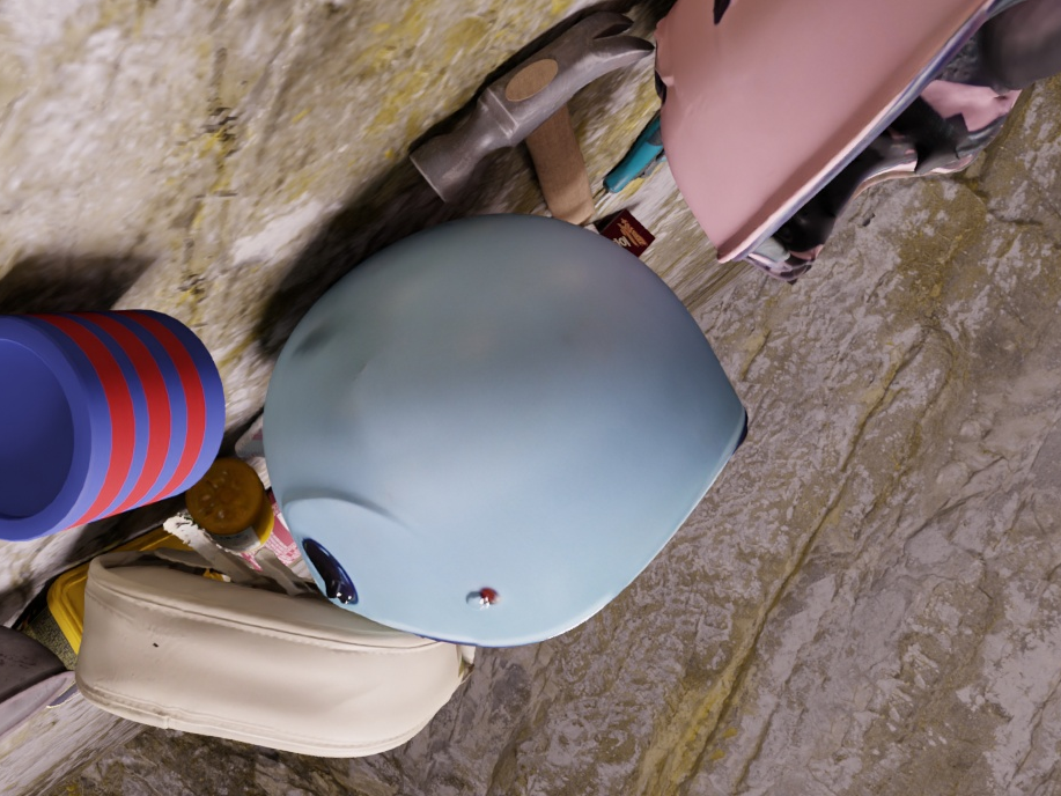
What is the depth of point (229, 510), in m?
0.774
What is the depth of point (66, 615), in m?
0.759
